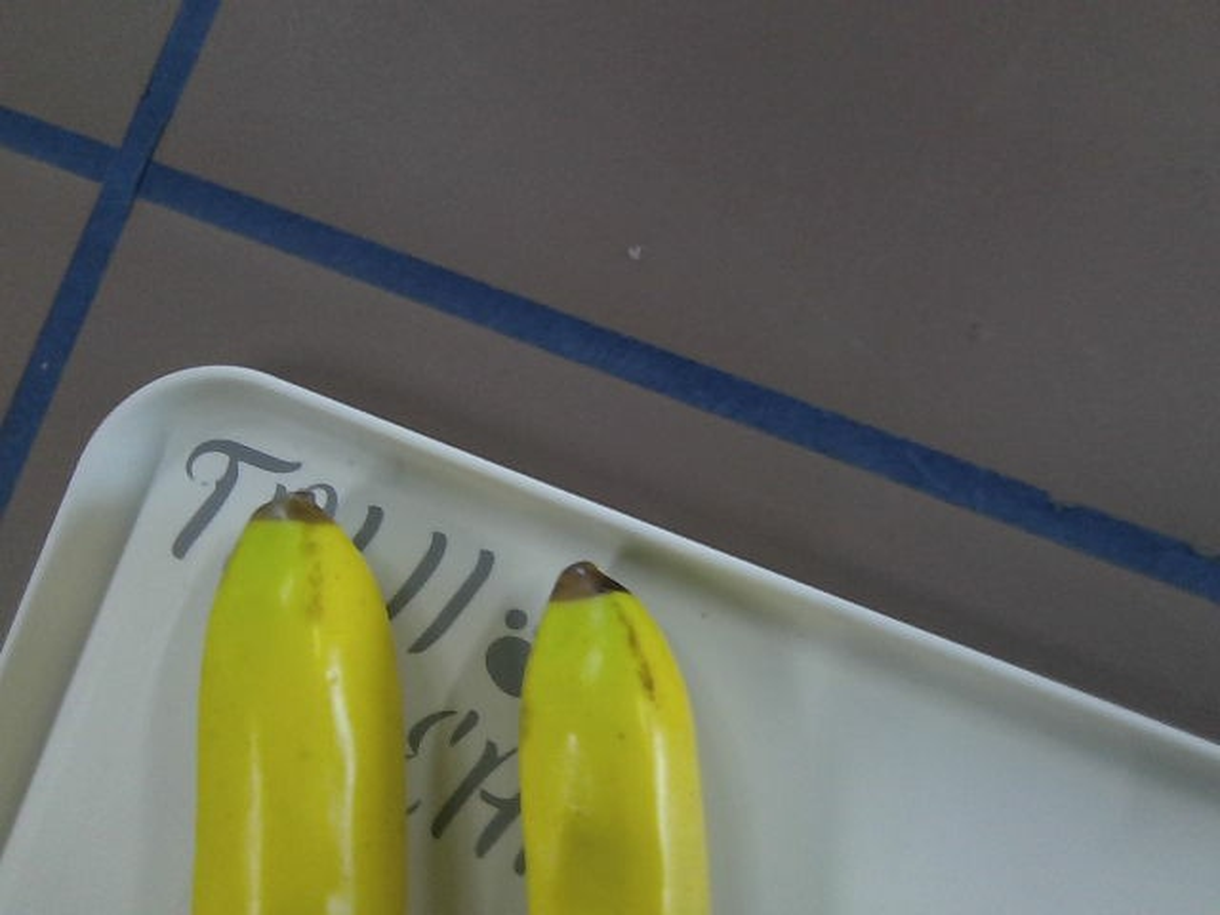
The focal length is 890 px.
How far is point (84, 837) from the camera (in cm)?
20.6
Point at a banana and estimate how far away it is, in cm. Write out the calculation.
Position in the image: (612, 799)
Opposite edges: (519, 746), (694, 735)
Apparent size = sqrt((694 - 519)^2 + (746 - 735)^2) = 175 px
Physical size ≈ 3.4 cm
Depth = focal length * physical size / apparent size = 890 * 3.4 / 175 = 17.3 cm
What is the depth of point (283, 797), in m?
0.169
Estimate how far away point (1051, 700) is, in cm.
18.5
